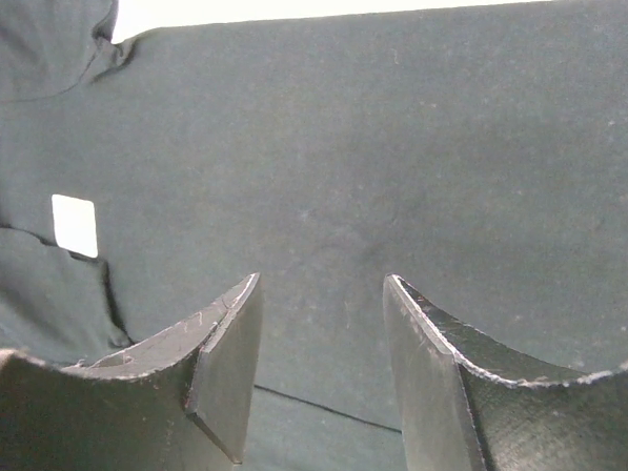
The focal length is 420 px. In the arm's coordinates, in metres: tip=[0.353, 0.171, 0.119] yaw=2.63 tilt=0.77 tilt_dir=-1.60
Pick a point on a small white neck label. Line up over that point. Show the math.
Small white neck label: at (73, 212)
Going straight down, the gripper lands at: (398, 230)
Error right in the picture ≈ -0.287 m
Error up in the picture ≈ -0.008 m, after correcting for the viewing angle (in raw pixels, the point is above the landing spot)
Picture right, in the arm's axes = (cos(yaw), sin(yaw)) = (cos(2.63), sin(2.63)) = (-0.872, 0.490)
Picture up, in the arm's axes = (-sin(yaw), cos(yaw)) = (-0.490, -0.872)
Move = error right × picture right + error up × picture up = -0.287 × (-0.872, 0.490) + (-0.008) × (-0.490, -0.872) = (0.254, -0.134) m
New position = tip + move = (0.353, 0.171) + (0.254, -0.134) = (0.607, 0.037) m
Length of the move = √(0.254² + (-0.134)²) = 0.287 m
Lined up before the move (within 0.02 m)? 0.287 ≥ 0.02, so no
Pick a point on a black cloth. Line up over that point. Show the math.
Black cloth: at (463, 151)
Going straight down, the gripper lands at: (398, 230)
Error right in the picture ≈ 0.034 m
Error up in the picture ≈ 0.046 m
Picture right, in the arm's axes = (cos(yaw), sin(yaw)) = (cos(2.63), sin(2.63)) = (-0.872, 0.490)
Picture up, in the arm's axes = (-sin(yaw), cos(yaw)) = (-0.490, -0.872)
Move = error right × picture right + error up × picture up = 0.034 × (-0.872, 0.490) + 0.046 × (-0.490, -0.872) = (-0.052, -0.023) m
New position = tip + move = (0.353, 0.171) + (-0.052, -0.023) = (0.301, 0.148) m
Length of the move = √((-0.052)² + (-0.023)²) = 0.057 m
Lined up before the move (within 0.02 m)? 0.057 ≥ 0.02, so no
